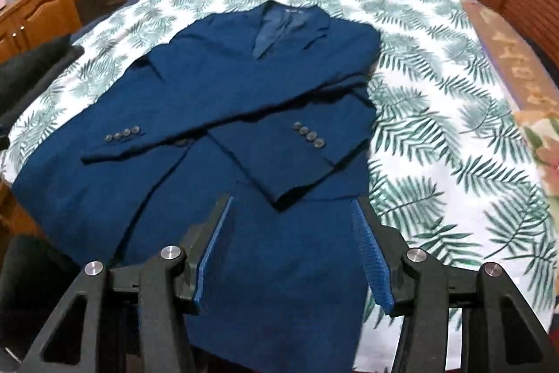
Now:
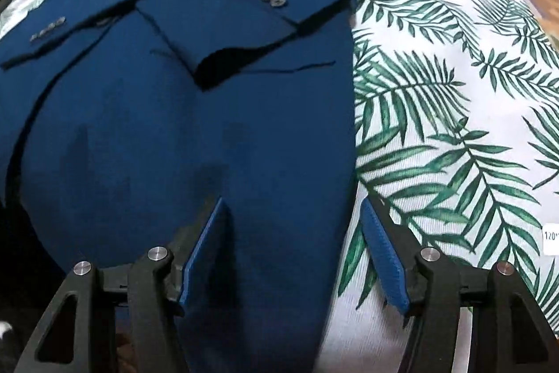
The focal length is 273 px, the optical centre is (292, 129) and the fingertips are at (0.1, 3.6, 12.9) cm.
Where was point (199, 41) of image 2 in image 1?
[274, 181]
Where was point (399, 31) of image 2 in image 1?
[401, 156]
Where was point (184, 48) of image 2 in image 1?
[264, 185]
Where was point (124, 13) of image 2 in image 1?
[198, 137]
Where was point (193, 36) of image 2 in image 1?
[269, 176]
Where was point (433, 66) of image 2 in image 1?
[421, 186]
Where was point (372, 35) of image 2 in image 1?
[382, 166]
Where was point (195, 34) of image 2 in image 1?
[270, 173]
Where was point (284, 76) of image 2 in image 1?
[326, 204]
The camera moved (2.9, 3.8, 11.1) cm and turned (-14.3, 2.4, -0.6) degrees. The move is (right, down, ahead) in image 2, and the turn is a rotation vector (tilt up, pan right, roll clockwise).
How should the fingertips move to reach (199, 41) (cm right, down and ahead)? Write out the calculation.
Same point in image 1: (274, 181)
Lens distortion: too large to triangulate
Estimated depth ≈ 15.8 cm
Right of the camera ≈ -5.8 cm
Down from the camera ≈ -5.5 cm
Offset = (right, down, depth) - fingertips = (-5.8, -5.5, 15.8) - (0.1, 3.6, 12.9) = (-5.9, -9.1, 2.9) cm
Is that point where the fingertips would close? no
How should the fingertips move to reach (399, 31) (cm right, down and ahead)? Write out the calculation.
Same point in image 1: (401, 156)
Lens distortion: too large to triangulate
Estimated depth ≈ 20.4 cm
Right of the camera ≈ 9.0 cm
Down from the camera ≈ -8.2 cm
Offset = (right, down, depth) - fingertips = (9.0, -8.2, 20.4) - (0.1, 3.6, 12.9) = (8.9, -11.8, 7.5) cm
Is that point where the fingertips would close? no
